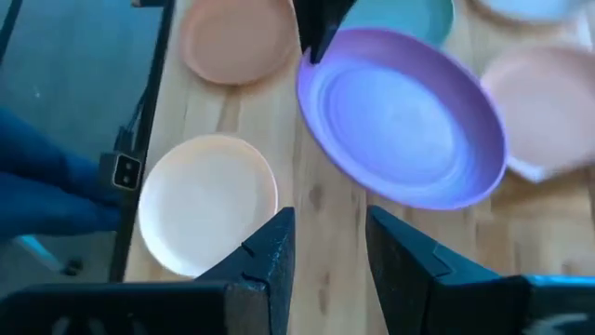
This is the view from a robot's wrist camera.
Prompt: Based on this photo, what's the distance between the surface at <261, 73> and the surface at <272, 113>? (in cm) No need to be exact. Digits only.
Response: 7

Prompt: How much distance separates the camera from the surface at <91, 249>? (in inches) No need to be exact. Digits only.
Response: 50

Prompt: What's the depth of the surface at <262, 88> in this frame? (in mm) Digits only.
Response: 453

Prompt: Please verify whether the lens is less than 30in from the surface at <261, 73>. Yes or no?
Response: yes

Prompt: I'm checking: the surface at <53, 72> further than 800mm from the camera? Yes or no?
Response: yes

